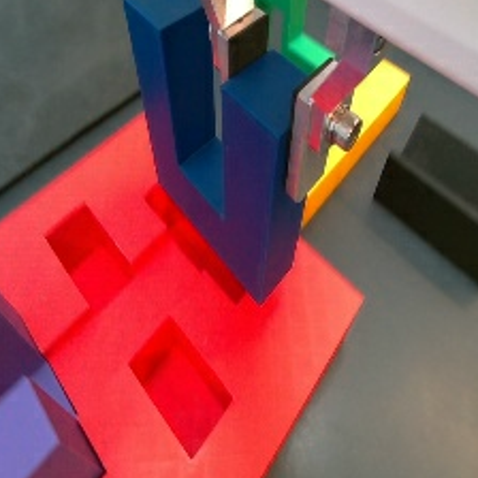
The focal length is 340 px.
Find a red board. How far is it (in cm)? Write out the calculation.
Position in the image: (171, 372)
Endpoints: (12, 214), (288, 428)
Size in the image = sqrt((288 - 12)**2 + (428 - 214)**2) = 349 px
Actual size ~ 23.4 cm
Depth = focal length * actual size / size in the image = 340 * 23.4 / 349 = 22.8 cm
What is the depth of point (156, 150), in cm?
21.1
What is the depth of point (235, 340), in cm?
21.6
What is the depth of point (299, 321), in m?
0.224
